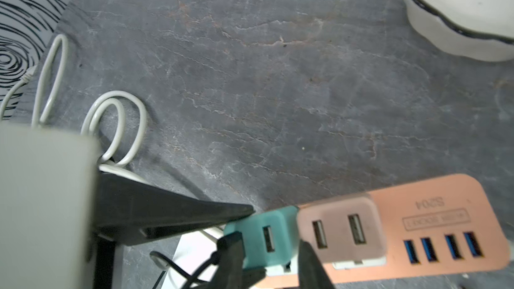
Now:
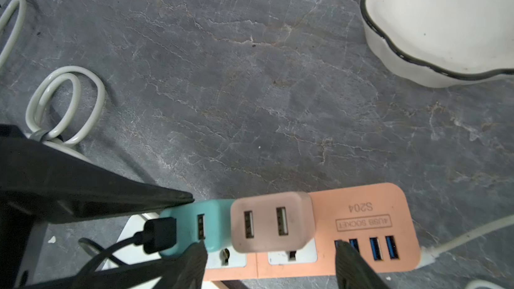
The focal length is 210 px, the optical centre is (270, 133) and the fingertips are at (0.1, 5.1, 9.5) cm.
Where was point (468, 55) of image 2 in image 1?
out of view
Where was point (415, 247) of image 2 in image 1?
[502, 243]
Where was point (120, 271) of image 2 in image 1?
out of view
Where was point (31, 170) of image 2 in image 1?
[117, 204]
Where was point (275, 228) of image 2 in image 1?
[350, 236]
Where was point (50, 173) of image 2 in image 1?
[133, 205]
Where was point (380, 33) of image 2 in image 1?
[431, 11]
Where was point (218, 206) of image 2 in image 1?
[283, 217]
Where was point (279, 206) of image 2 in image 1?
[350, 213]
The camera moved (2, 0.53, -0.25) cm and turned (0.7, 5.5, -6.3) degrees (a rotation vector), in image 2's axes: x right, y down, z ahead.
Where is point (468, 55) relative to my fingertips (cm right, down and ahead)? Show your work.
In image 1: out of view, so can't triangulate
Estimated depth ≈ 15.9 cm
Right of the camera ≈ 15.1 cm
Down from the camera ≈ -5.5 cm
Offset = (right, down, depth) − fingertips = (15.1, -5.5, 15.9) − (0.1, 5.1, 9.5) = (15.0, -10.6, 6.4) cm
If I closed now, would that point be between the fingertips? no
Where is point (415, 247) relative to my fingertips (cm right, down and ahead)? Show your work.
In image 1: (502, 243)
Lens distortion: small
With the camera's turn undone = (502, 243) rotated by (-0.7, -5.5, 6.3) degrees = (451, 258)
Disparity in x = 451 − 415 = 36 px
Pixels from centre = 451 − 270 = 181 px
Depth = (focal length × move right − pixels from centre × move ahead) / disparity = (210 × 2 − 181 × (-0.25)) / 36 = (420 − (-45.25)) / 36 = 465.25 / 36 = 12.9 cm
Right of the camera ≈ 8.9 cm
Down from the camera ≈ 6.6 cm
Offset = (right, down, depth) − fingertips = (8.9, 6.6, 12.9) − (0.1, 5.1, 9.5) = (8.8, 1.5, 3.4) cm
If I closed now, would that point be between the fingertips? no
